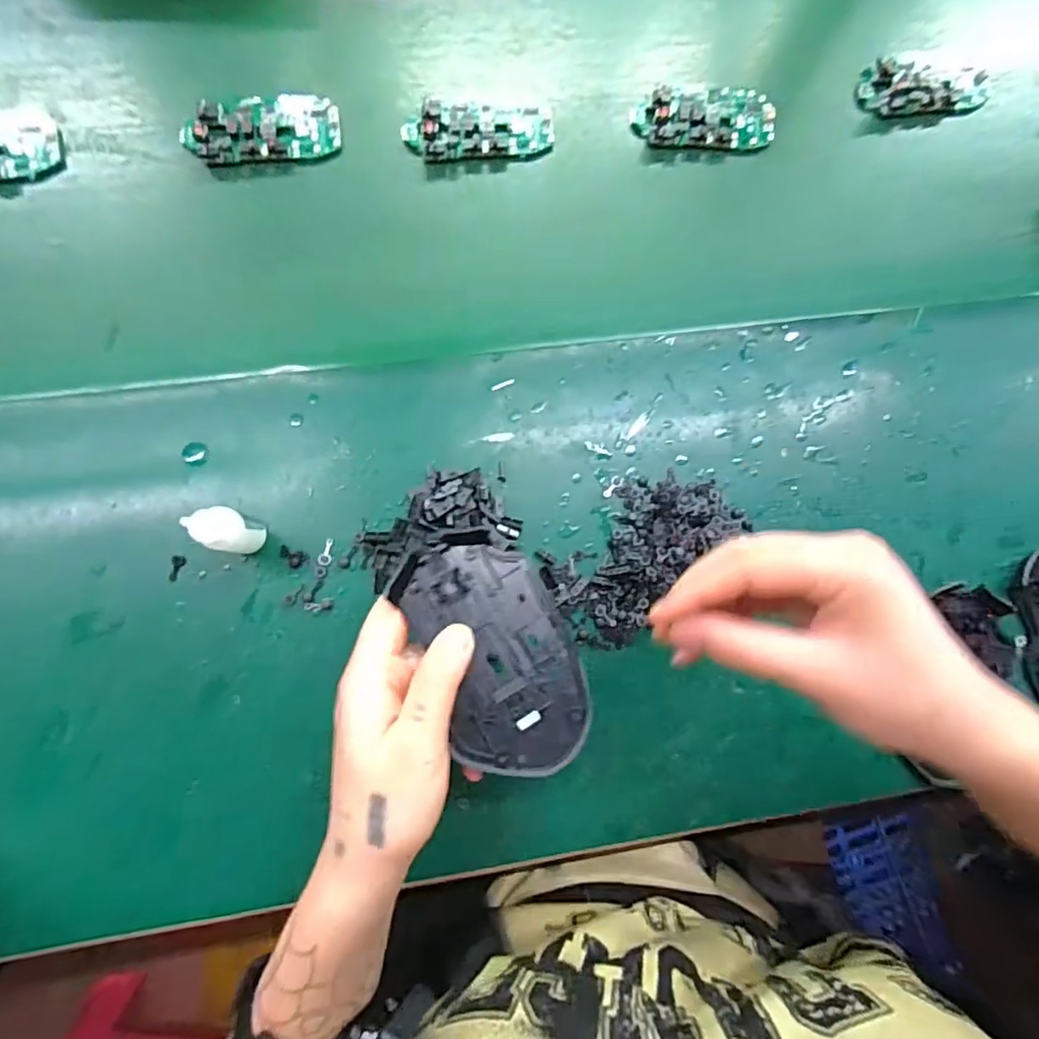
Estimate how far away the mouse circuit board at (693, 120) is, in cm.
40.5
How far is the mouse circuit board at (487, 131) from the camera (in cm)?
38.8
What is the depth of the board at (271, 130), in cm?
38.0
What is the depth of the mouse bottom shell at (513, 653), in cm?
27.9
